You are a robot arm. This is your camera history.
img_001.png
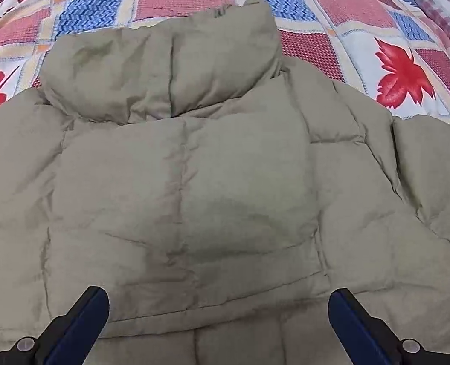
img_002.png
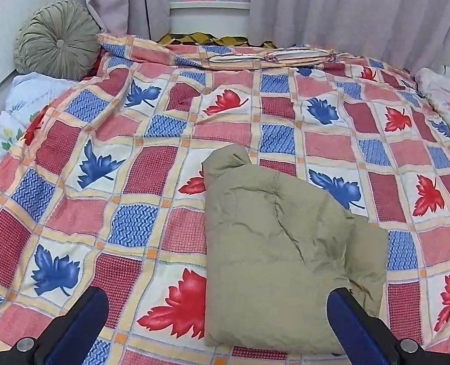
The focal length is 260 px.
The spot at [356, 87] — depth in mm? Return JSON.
{"estimate_mm": 842}

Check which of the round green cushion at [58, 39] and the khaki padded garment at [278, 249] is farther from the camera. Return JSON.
{"estimate": "round green cushion"}

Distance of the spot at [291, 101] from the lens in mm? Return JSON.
{"estimate_mm": 743}

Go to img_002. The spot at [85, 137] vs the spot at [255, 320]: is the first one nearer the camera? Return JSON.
{"estimate": false}

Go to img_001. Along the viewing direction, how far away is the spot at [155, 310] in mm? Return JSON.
{"estimate_mm": 142}

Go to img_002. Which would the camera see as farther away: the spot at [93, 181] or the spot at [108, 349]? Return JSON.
{"estimate": "spot at [93, 181]"}

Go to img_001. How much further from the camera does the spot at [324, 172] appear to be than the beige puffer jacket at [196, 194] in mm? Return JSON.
{"estimate_mm": 26}

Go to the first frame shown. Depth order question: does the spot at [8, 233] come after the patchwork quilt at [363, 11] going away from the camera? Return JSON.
{"estimate": false}

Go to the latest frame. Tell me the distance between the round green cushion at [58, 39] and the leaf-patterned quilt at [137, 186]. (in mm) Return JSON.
{"estimate_mm": 726}

